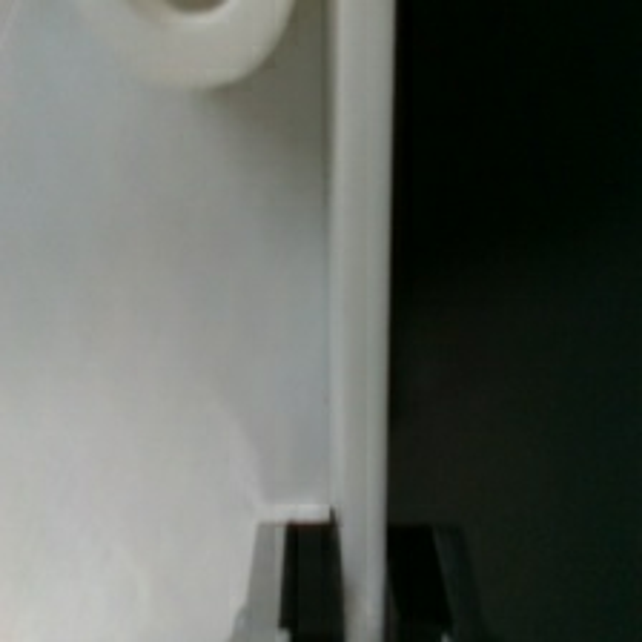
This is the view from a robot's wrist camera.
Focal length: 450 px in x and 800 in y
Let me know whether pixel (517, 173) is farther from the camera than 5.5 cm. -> yes
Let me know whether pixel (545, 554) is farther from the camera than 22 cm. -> no
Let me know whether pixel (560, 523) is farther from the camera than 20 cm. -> no
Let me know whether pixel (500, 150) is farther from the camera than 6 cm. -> yes
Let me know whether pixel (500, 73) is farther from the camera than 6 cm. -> yes
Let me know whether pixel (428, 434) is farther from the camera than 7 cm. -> yes
